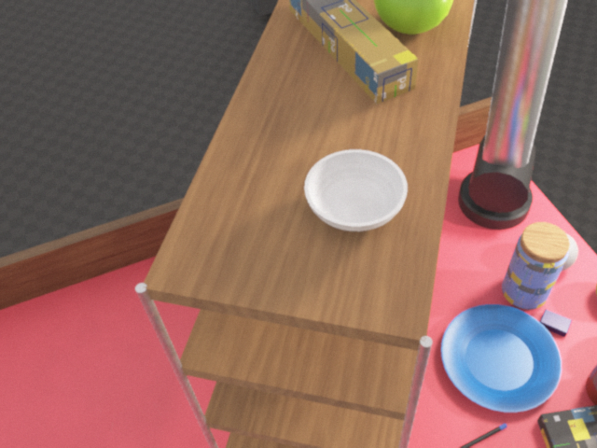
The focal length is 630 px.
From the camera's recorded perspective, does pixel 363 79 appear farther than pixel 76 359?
No

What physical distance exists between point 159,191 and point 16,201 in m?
0.536

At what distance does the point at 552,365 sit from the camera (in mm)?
984

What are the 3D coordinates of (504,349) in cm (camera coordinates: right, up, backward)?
(33.5, -20.4, -101.7)

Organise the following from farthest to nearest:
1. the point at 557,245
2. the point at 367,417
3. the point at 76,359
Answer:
the point at 76,359 > the point at 557,245 > the point at 367,417

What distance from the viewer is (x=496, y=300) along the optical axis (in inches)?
42.52

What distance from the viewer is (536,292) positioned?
1016 mm

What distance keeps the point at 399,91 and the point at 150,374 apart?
2.166 feet

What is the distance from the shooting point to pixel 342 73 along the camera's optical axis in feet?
2.055

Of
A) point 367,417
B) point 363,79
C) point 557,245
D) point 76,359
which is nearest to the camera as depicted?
point 363,79

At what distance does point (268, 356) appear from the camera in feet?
1.919

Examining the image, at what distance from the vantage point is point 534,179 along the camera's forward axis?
236.8cm

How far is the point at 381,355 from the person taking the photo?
1.899ft

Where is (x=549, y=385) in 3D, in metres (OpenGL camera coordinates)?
(0.389, -0.249, -0.963)

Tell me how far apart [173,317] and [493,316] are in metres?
0.544

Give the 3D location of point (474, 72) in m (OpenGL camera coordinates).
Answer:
(0.781, 0.674, -2.778)

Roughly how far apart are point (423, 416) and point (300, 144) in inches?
22.43

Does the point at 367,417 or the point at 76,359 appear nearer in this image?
the point at 367,417

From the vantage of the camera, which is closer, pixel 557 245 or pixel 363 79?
pixel 363 79

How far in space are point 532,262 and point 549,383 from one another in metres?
0.189

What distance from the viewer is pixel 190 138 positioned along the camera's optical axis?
8.542ft

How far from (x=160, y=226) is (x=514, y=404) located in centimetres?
65.5

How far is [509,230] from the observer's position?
1172 mm
